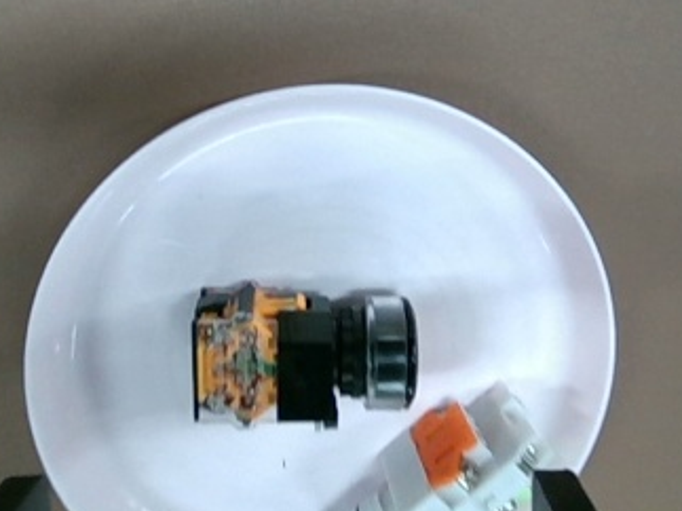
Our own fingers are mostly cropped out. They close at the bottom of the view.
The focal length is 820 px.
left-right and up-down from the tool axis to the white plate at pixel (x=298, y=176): 0.003 meters to the left, then 0.053 meters up
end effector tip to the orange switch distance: 0.082 meters
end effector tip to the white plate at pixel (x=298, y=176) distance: 0.112 meters
